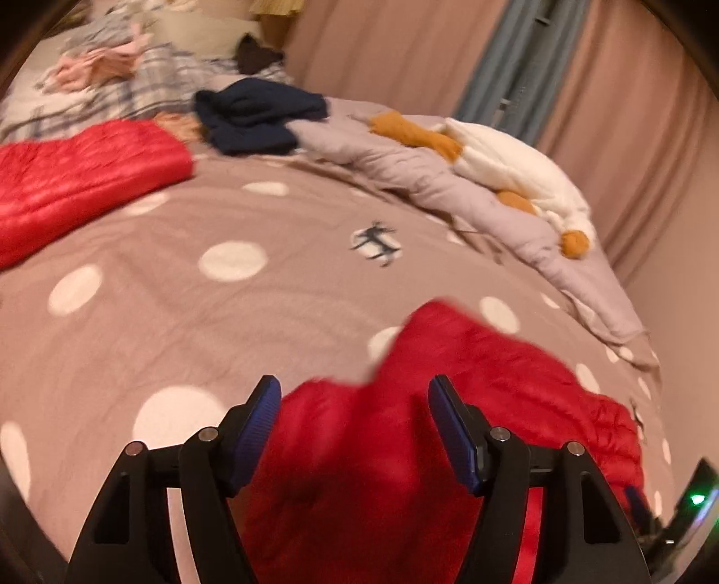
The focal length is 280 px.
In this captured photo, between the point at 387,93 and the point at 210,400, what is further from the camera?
the point at 387,93

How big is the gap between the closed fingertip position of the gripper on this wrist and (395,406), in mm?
31

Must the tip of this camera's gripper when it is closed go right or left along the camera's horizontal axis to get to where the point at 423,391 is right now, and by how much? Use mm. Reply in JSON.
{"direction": "right", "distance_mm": 38}

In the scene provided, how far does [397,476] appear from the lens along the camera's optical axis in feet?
0.367

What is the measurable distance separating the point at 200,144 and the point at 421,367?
62.7 cm

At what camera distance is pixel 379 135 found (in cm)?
70.7

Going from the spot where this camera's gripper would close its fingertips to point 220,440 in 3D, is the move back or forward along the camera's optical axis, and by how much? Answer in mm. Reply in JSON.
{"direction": "back", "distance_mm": 63}

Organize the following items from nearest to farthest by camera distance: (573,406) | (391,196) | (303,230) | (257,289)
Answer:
1. (573,406)
2. (257,289)
3. (303,230)
4. (391,196)

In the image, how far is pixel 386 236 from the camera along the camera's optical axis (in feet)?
1.309

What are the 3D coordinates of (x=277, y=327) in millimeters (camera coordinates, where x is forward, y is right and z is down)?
(230, -69, 16)

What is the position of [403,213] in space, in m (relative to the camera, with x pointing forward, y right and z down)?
(0.464, 0.078, -0.166)

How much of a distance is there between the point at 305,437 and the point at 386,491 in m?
0.052

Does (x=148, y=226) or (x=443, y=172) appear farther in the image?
(x=443, y=172)

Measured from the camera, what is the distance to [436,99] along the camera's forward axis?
1.000 metres

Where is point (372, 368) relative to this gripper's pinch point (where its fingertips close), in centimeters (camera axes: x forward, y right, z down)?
(10.5, 1.2, 1.6)

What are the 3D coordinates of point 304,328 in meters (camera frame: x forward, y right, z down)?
(0.240, -0.048, 0.017)

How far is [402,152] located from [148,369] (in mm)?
573

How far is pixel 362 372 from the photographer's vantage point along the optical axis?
0.229 meters

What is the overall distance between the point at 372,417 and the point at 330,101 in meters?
1.214

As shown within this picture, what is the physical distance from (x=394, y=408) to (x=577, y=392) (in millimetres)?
156

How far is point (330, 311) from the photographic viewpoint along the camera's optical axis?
264 millimetres

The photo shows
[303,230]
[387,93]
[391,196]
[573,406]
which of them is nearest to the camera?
[573,406]

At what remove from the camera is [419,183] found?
0.487m

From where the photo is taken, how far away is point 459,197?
0.468 m

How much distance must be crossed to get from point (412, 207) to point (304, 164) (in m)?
0.227

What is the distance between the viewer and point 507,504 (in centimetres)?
4.6

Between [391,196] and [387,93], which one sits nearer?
[391,196]
